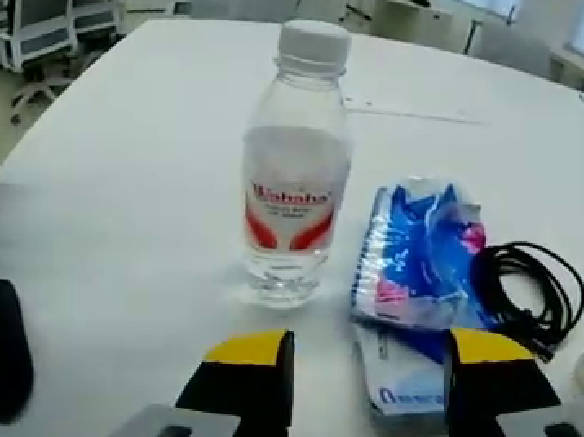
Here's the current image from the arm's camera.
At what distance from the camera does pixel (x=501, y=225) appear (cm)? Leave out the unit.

32.0

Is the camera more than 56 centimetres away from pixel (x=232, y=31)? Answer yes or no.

yes

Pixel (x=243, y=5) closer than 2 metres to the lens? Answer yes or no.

yes

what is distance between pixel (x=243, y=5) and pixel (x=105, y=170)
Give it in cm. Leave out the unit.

115.4

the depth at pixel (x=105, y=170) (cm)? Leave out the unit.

31.7

